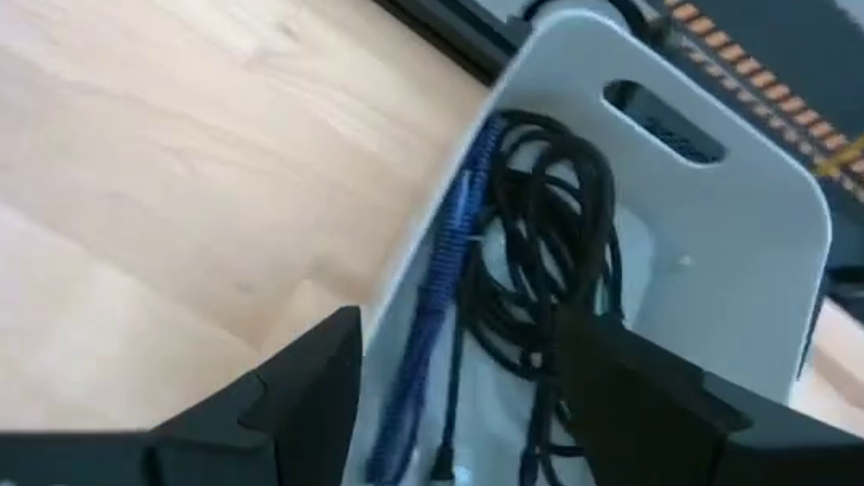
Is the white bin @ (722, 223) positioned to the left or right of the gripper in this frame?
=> right
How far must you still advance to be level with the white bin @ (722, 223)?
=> 107 millimetres
